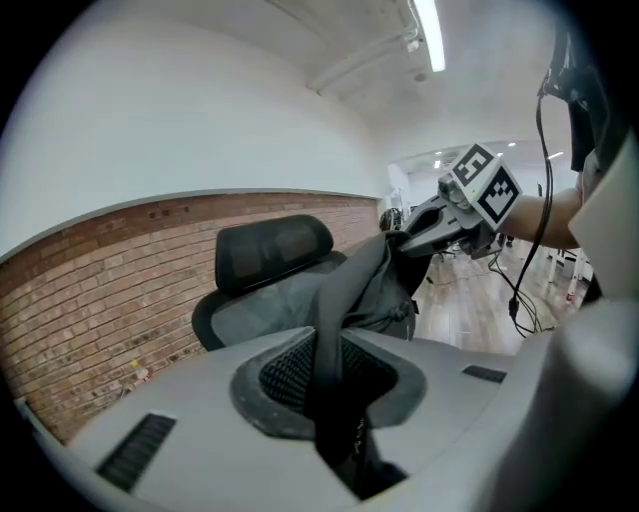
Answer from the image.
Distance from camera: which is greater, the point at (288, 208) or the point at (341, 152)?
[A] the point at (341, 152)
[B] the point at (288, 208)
A
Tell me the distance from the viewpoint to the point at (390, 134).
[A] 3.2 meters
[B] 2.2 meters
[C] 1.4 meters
B
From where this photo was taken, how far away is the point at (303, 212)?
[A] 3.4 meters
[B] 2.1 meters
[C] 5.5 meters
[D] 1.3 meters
D
